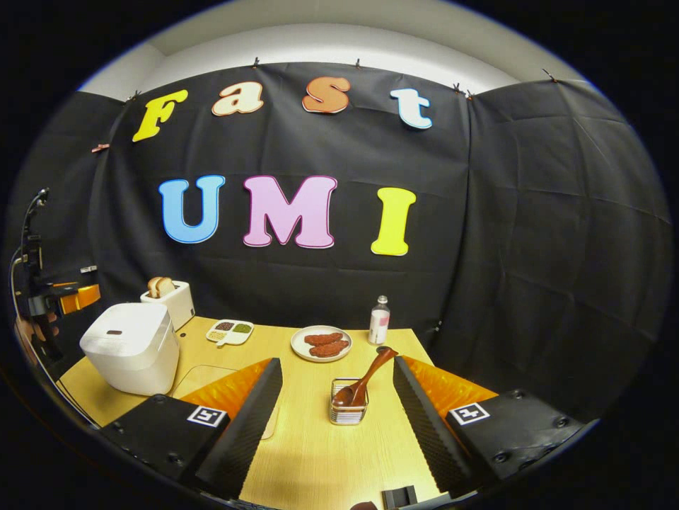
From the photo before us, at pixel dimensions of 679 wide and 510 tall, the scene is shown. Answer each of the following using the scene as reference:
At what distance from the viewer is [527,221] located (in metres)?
0.616

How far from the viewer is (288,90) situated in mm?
721

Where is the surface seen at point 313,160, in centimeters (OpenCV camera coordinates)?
(-9.7, -41.1, 79.9)

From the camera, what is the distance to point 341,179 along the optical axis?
0.823 m

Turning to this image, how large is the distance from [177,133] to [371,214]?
969mm

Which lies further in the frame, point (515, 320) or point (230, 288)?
point (230, 288)

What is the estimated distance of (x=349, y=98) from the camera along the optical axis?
0.764 m

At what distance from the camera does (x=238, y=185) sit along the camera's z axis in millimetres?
786

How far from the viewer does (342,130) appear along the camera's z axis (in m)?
0.790

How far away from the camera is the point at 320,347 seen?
2.128 ft

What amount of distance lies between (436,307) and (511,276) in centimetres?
39.1

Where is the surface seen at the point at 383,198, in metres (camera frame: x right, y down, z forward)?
(0.172, -0.248, 0.849)

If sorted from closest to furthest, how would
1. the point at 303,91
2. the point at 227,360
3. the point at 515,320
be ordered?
the point at 227,360, the point at 515,320, the point at 303,91

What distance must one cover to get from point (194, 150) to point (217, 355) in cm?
90.1

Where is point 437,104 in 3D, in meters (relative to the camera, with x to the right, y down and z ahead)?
(0.487, -0.847, 0.803)

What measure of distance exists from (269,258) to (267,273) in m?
0.072

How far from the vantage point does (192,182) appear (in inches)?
29.51

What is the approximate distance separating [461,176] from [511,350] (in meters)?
0.860

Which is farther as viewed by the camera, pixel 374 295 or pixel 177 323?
pixel 374 295

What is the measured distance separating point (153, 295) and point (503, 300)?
129.7 centimetres

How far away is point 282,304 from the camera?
885mm

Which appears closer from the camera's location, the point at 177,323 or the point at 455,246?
the point at 177,323

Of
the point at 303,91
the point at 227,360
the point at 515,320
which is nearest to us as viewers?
the point at 227,360
